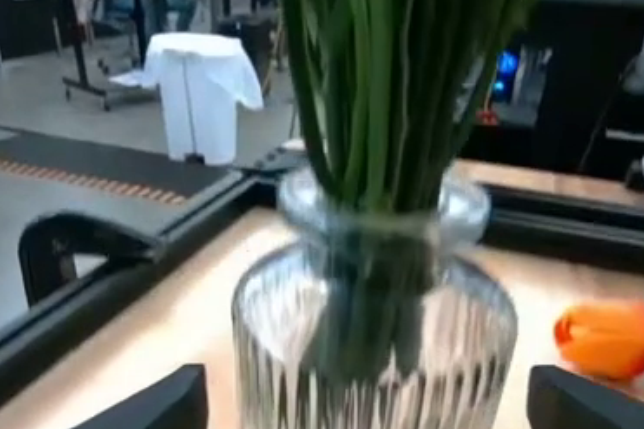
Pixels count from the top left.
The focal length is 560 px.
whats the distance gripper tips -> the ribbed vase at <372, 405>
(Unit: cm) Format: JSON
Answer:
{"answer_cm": 1.8}
